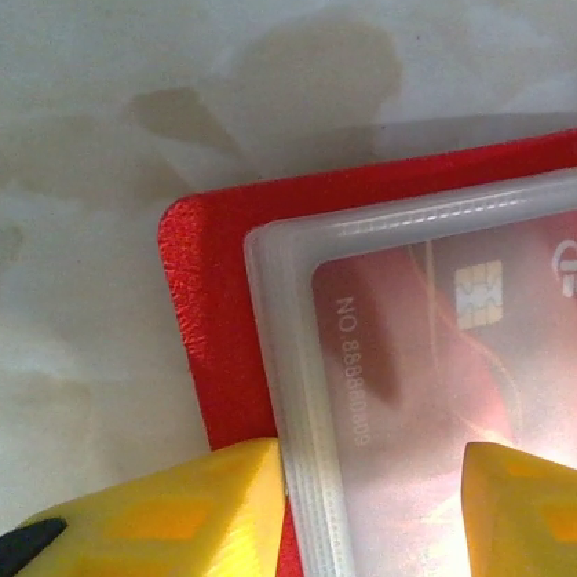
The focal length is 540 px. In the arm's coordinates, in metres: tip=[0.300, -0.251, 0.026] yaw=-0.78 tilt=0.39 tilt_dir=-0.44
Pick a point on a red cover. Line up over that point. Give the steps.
Red cover: pixel (203, 232)
Spot straight below the gripper: (366, 454)
Error right in the image ≈ -0.025 m
Error up in the image ≈ 0.042 m
Image right, in the arm's axes = (cos(yaw), sin(yaw)) = (cos(-0.78), sin(-0.78)) = (0.711, -0.703)
Image up, in the arm's axes = (-sin(yaw), cos(yaw)) = (0.703, 0.711)
Move = error right × image right + error up × image up = -0.025 × (0.711, -0.703) + 0.042 × (0.703, 0.711) = (0.012, 0.047) m
New position = tip + move = (0.300, -0.251) + (0.012, 0.047) = (0.312, -0.204) m
Distance to move = √(0.012² + 0.047²) = 0.049 m
Lined up to begin with (within 0.02 m)? 0.049 ≥ 0.02, so no
